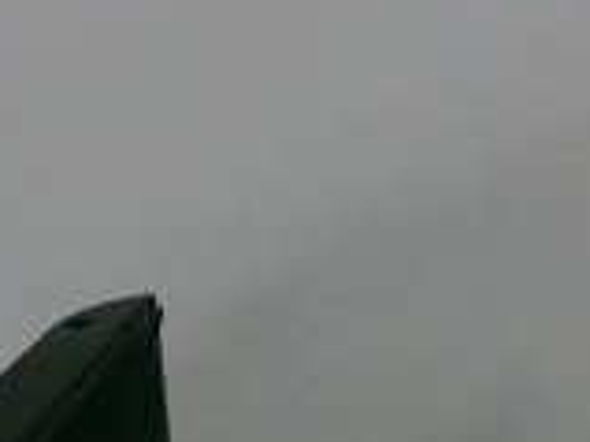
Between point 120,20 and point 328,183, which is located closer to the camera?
point 328,183

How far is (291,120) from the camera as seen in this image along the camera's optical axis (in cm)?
18.8

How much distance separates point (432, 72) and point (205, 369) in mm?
85

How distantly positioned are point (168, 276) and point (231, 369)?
2.7cm

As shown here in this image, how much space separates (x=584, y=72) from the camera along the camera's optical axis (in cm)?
17.6

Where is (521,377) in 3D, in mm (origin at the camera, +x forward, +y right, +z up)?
(139, 41, -28)

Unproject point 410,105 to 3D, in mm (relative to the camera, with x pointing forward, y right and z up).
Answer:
(182, 26, 26)

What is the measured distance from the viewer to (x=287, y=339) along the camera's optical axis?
0.156 meters

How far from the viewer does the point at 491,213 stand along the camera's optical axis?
161 mm

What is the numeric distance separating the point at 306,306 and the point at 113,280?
0.043m

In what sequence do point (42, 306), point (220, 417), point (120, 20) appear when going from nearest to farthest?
point (220, 417)
point (42, 306)
point (120, 20)

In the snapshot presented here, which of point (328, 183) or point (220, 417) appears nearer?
point (220, 417)

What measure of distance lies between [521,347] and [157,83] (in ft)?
0.369

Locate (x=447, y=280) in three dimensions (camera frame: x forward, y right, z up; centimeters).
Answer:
(15.4, 3.0, -1.2)

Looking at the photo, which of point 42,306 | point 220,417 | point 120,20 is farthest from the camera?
point 120,20

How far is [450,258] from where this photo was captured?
157 millimetres

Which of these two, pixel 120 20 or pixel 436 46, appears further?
pixel 120 20

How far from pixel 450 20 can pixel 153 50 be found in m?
0.075

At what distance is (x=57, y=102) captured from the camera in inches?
8.26

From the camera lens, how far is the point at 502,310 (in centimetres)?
14.8

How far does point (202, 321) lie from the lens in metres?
0.162

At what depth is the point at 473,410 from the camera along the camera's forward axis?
138 mm

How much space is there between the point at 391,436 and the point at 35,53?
143 millimetres
